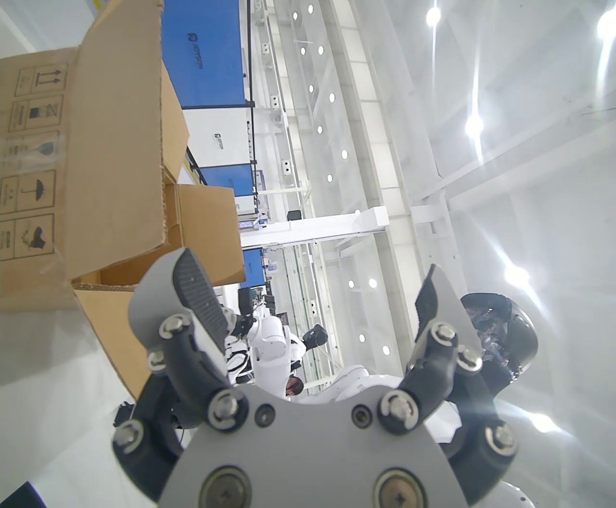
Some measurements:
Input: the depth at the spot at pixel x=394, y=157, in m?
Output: Roughly 4.951 m
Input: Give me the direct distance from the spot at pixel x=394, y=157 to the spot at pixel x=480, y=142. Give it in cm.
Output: Roughly 166.3 cm
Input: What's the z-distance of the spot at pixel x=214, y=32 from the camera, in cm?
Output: Roughly 189.0 cm
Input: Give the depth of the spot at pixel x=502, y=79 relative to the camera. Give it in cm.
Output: Roughly 312.4 cm
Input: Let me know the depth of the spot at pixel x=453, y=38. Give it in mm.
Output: Roughly 3458 mm
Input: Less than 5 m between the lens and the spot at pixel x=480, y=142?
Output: Yes
